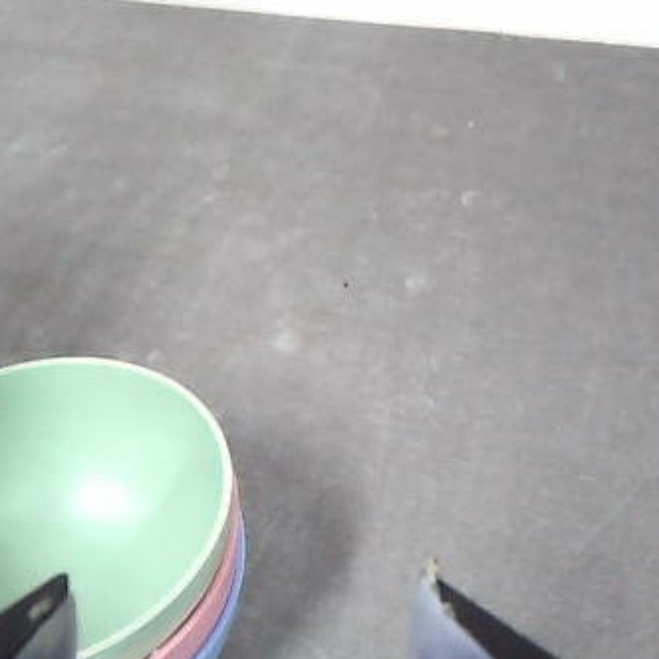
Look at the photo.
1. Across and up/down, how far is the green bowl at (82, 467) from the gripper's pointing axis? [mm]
Shift 74 millimetres left and 94 millimetres down.
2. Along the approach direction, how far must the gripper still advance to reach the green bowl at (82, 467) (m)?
0.258 metres more.
